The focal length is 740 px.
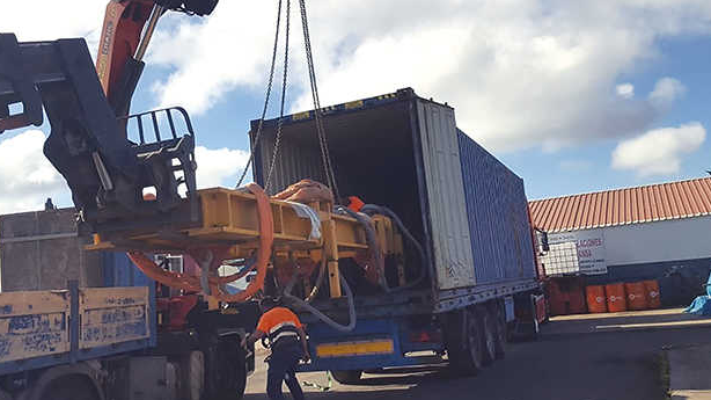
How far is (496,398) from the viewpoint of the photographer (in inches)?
373

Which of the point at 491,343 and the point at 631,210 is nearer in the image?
the point at 491,343

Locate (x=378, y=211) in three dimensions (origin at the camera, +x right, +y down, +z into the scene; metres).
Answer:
(0.32, 0.17, 10.74)

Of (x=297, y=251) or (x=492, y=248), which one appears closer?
(x=297, y=251)

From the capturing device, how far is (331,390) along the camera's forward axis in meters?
11.5

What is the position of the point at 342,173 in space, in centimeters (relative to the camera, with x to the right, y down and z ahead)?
(-24, -46, 1278)

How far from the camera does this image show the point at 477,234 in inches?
491

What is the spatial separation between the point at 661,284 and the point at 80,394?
977 inches

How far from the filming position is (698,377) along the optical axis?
32.1ft

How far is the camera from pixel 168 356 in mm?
8880

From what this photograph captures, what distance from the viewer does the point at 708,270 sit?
27.9m

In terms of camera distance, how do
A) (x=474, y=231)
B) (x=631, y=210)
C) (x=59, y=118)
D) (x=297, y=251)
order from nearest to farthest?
(x=59, y=118), (x=297, y=251), (x=474, y=231), (x=631, y=210)

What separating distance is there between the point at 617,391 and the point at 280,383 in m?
4.22

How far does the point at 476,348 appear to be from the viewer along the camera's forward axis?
12.0 metres

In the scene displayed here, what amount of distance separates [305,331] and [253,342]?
834mm

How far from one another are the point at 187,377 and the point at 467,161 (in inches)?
231

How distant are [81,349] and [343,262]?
4.37m

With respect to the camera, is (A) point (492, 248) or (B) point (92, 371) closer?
(B) point (92, 371)

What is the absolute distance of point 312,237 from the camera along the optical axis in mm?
8108

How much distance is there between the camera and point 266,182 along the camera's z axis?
10.9m

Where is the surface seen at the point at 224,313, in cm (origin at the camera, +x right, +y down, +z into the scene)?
(-178, 154, 994)

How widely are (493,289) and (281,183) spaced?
463cm

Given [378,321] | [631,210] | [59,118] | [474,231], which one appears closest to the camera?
[59,118]
